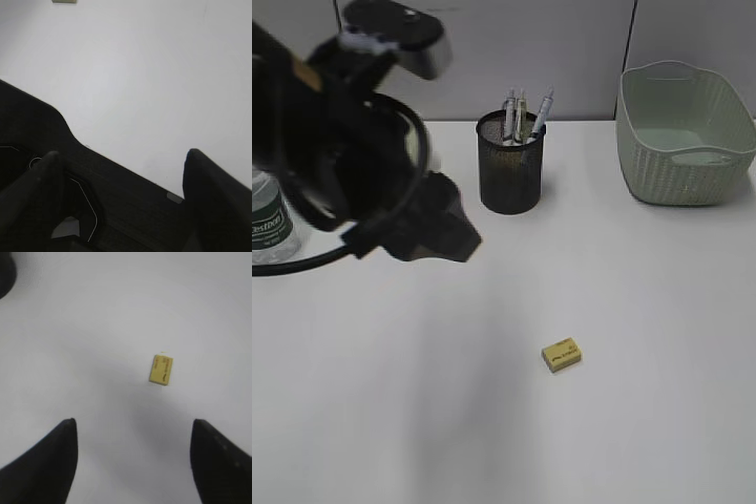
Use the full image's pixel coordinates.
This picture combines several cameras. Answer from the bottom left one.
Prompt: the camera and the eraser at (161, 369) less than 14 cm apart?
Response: Nope.

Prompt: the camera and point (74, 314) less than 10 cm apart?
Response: Nope.

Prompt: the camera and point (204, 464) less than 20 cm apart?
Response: Yep.

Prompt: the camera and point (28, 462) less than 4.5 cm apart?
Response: Nope.

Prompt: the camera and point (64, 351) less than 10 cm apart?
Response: Nope.

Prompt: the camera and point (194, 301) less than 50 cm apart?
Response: Yep.

